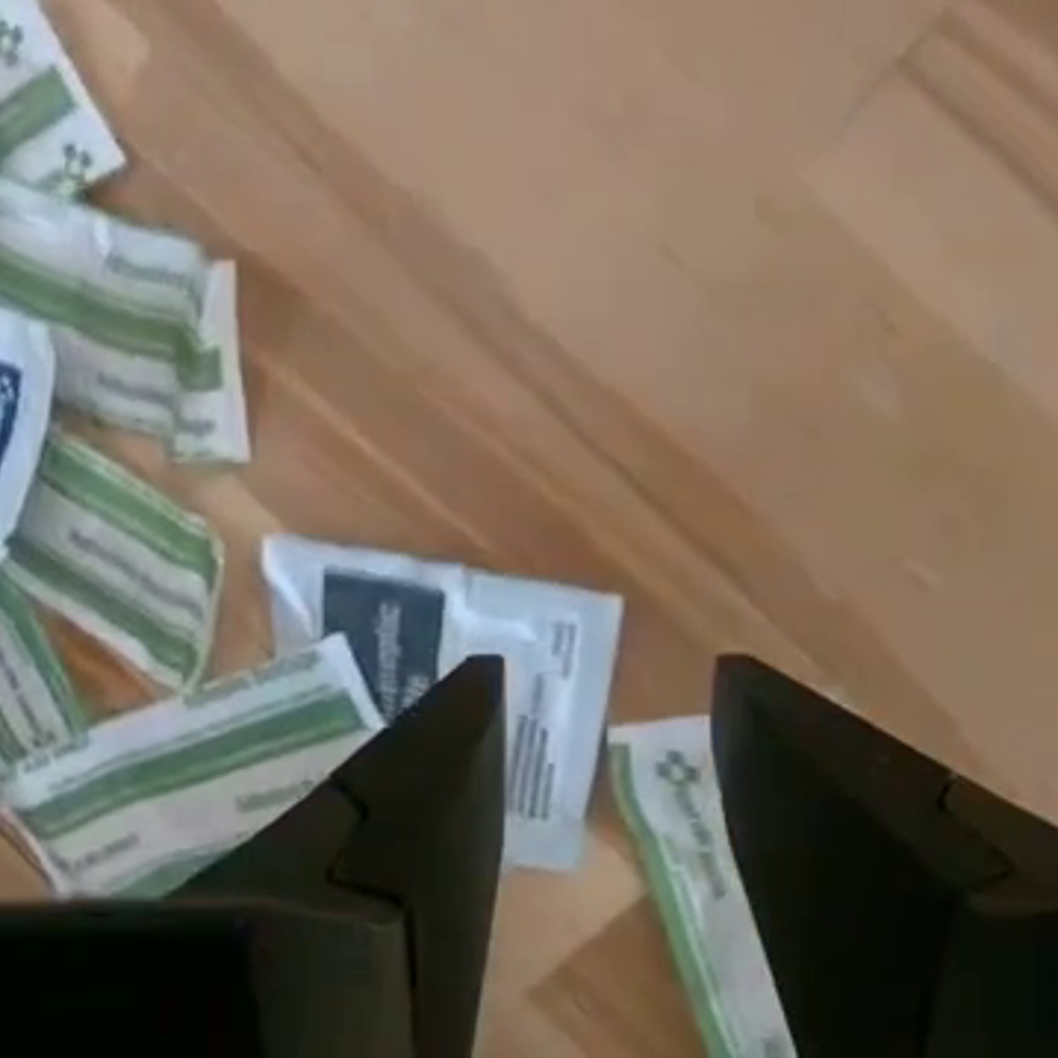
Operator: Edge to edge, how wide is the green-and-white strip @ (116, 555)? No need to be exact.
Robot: It measures about 39 mm.
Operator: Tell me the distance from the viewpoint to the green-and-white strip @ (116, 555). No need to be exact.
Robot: Depth: 160 mm.
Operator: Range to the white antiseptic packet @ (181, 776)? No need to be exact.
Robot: Maybe 166 mm.
